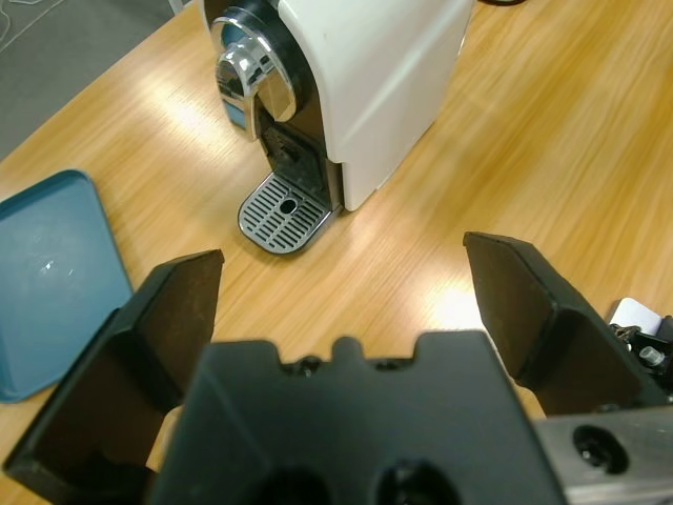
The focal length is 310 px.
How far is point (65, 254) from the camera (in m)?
0.35
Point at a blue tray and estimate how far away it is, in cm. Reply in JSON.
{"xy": [64, 279], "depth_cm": 33.8}
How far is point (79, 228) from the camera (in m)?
0.36
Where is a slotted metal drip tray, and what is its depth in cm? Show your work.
Position in the image: (281, 218)
Opposite edges: (248, 196), (310, 238)
Span in the image = √((310 - 248)² + (238 - 196)²) = 75 px
Physical span ≈ 8.3 cm
Distance = focal length · physical span / span in the image = 310 · 8.3 / 75 = 34.3 cm
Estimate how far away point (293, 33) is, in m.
0.16
